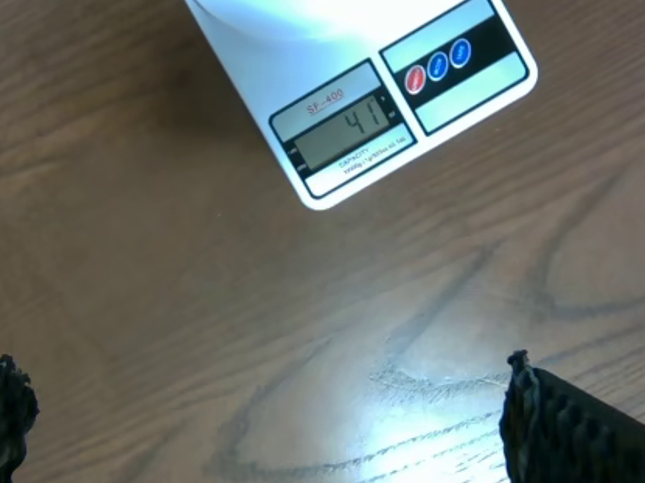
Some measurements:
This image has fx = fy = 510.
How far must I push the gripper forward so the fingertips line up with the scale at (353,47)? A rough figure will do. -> I'd say 0.22 metres.
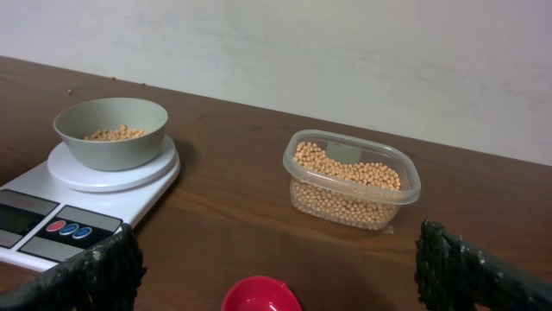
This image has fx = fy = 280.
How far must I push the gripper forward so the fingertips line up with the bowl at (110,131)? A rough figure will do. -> I'd say 0.27 metres.
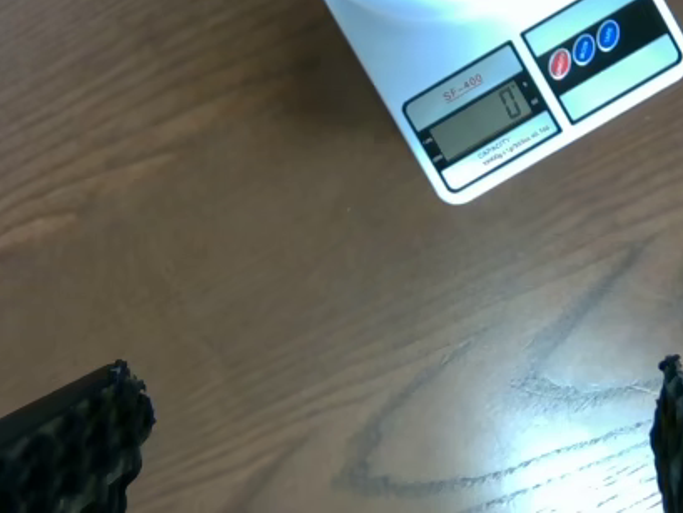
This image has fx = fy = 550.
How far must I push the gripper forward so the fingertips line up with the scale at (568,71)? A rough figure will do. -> I'd say 0.22 metres.
